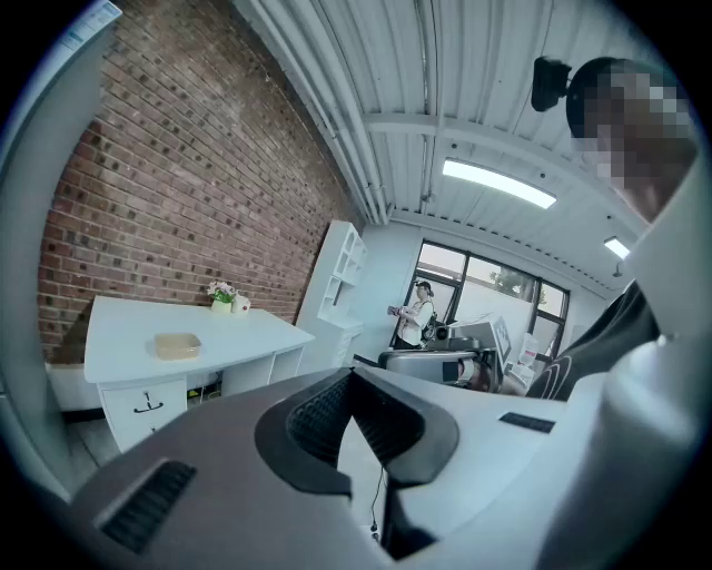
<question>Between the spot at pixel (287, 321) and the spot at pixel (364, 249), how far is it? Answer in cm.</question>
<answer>Estimated: 157.5 centimetres.</answer>
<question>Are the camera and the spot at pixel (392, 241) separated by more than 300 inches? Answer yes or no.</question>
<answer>no</answer>
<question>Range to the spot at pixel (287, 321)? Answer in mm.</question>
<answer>Maybe 1858 millimetres.</answer>
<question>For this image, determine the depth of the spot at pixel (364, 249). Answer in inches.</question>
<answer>Depth: 104.3 inches.</answer>
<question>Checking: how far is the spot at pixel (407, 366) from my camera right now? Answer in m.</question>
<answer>The camera is 0.134 metres from the spot at pixel (407, 366).</answer>
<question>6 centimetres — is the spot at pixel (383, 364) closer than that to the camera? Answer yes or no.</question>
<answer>no</answer>
